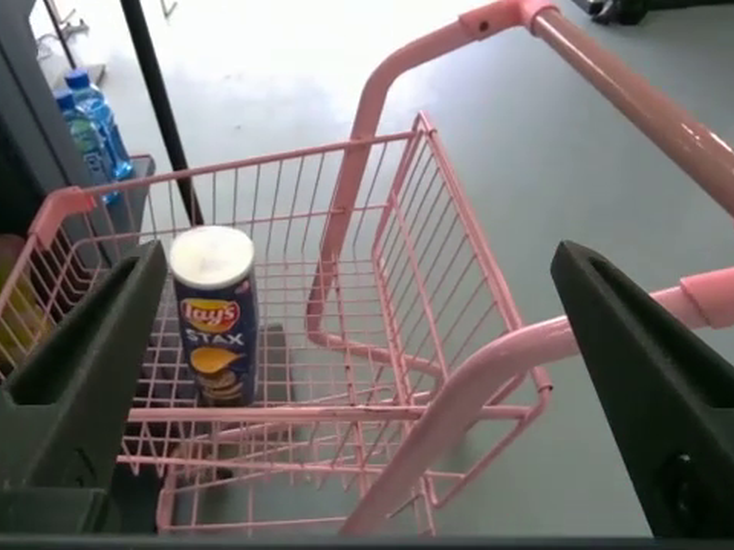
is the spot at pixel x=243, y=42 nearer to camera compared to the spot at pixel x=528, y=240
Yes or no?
no
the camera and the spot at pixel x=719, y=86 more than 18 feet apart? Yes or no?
no
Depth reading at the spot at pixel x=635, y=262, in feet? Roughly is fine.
5 feet
